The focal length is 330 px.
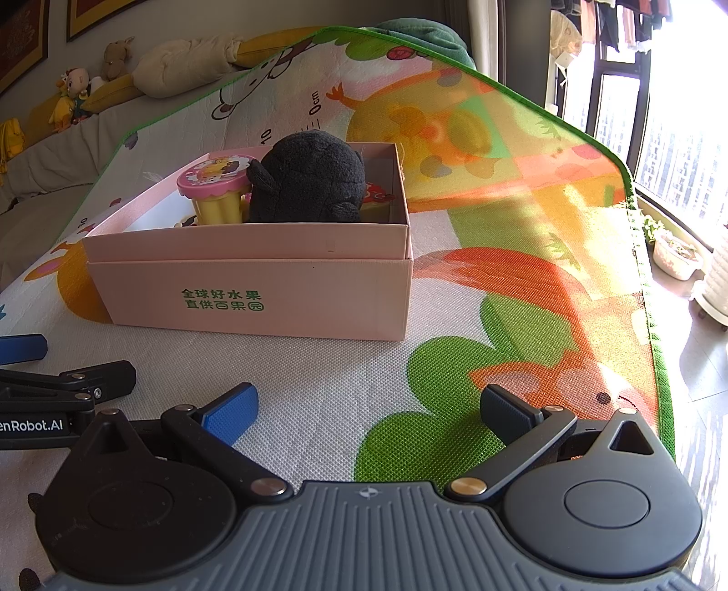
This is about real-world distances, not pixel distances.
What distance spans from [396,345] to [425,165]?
26.8cm

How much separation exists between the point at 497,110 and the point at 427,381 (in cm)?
36.9

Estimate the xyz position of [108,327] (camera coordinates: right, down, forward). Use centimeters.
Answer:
(-18.1, 1.5, 18.6)

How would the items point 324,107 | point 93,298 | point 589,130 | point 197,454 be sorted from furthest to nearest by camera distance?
point 589,130, point 324,107, point 93,298, point 197,454

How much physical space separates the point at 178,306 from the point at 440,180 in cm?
29.2

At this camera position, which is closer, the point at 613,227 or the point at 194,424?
the point at 194,424

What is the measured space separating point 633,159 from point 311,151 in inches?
113.33

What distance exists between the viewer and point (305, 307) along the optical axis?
163 millimetres

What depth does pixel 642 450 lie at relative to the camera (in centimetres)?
6.2

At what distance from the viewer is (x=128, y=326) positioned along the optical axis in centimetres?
18.8

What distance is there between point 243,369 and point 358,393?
6.0 cm

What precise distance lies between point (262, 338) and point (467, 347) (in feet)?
0.364

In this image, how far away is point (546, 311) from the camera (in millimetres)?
198

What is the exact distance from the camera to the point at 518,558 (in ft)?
0.114

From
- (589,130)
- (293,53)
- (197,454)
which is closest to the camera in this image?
(197,454)

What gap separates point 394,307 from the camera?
16.1 cm

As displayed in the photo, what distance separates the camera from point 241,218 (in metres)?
0.208

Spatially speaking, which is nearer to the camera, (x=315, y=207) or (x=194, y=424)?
(x=194, y=424)

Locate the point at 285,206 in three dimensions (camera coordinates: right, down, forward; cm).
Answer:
(-4.6, -5.6, 18.2)

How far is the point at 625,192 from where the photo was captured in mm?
264

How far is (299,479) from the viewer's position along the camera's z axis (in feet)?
0.390

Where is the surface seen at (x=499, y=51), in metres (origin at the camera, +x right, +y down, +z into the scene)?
(0.315, -0.611, 0.596)

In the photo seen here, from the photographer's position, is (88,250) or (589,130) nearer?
(88,250)
